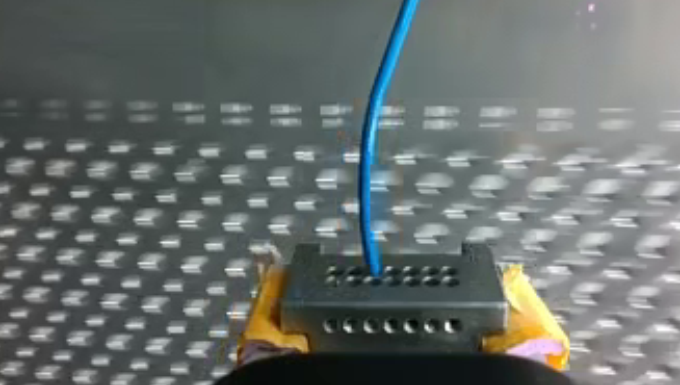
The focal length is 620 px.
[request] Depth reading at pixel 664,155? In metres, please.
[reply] 0.209 metres
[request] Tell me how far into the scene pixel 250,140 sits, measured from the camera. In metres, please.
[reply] 0.248 metres
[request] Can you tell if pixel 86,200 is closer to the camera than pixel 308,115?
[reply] No
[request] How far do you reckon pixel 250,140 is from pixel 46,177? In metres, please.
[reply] 0.095 metres
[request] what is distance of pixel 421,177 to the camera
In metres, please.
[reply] 0.234 metres
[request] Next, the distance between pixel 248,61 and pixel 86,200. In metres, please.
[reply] 0.097 metres
